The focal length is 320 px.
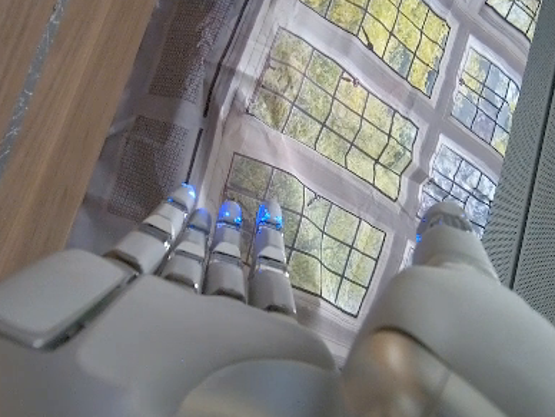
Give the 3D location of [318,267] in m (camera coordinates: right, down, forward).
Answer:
(0.068, 0.094, 0.547)

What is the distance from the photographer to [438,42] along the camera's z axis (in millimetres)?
724

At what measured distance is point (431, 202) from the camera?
717 mm

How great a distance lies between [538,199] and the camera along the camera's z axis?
144.3cm

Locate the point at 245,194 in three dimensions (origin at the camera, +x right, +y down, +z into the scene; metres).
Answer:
(-0.057, -0.021, 0.539)

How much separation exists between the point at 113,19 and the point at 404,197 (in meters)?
0.586

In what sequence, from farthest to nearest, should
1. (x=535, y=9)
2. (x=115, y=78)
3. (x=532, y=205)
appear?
(x=532, y=205), (x=535, y=9), (x=115, y=78)

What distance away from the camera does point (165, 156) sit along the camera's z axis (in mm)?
531

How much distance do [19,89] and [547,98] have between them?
6.673ft

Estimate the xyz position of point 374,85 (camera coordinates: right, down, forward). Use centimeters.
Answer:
(18.8, -22.3, 65.0)

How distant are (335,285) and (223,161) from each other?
0.959 ft

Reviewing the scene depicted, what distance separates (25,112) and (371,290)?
0.596 meters

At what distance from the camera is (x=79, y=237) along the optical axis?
52.3 cm

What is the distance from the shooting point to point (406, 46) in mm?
684

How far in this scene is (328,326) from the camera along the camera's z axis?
55.2 centimetres

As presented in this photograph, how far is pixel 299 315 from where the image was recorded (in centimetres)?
53.5

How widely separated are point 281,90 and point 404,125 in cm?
28.1

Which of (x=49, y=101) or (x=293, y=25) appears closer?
(x=49, y=101)

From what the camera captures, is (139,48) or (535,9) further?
(535,9)

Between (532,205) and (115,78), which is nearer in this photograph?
(115,78)

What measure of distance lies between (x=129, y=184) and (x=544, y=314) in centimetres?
151.7

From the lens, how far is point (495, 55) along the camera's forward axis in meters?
0.789

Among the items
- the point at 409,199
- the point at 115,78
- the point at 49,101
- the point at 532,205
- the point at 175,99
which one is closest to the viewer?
the point at 49,101
